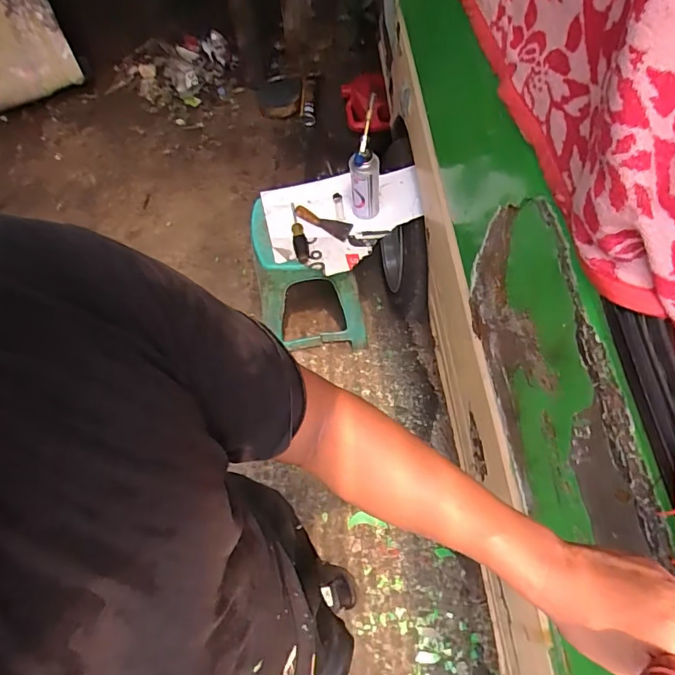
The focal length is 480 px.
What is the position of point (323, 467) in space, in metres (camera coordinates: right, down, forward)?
(-0.011, 0.110, 0.403)

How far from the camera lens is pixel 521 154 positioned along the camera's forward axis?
3.669ft

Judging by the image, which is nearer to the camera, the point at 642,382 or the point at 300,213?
the point at 642,382

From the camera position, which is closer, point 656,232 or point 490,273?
point 656,232

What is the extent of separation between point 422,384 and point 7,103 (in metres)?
1.943

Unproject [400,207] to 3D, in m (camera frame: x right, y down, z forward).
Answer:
(0.153, -0.313, 1.154)

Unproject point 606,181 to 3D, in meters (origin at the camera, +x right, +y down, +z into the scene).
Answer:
(0.234, -0.135, 0.416)

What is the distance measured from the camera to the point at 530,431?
2.226 feet

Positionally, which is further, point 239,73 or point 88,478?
point 239,73

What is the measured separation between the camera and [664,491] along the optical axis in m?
0.443

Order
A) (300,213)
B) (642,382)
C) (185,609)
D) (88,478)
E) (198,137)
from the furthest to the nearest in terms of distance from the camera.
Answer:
(198,137) > (300,213) > (642,382) > (185,609) > (88,478)

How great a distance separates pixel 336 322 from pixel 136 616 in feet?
4.489

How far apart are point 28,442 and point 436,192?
1.059 metres

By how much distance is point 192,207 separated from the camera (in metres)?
1.807

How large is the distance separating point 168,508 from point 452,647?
1.241 metres

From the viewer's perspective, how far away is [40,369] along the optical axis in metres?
0.204

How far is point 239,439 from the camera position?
331 millimetres

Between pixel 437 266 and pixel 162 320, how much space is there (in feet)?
2.868

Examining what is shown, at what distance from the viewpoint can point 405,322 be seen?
1.547 meters

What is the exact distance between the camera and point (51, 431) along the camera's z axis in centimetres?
19.7

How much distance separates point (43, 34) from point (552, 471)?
222.8 centimetres

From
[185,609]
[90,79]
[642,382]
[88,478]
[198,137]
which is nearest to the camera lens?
[88,478]

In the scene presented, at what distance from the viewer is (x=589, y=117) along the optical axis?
1.628 ft
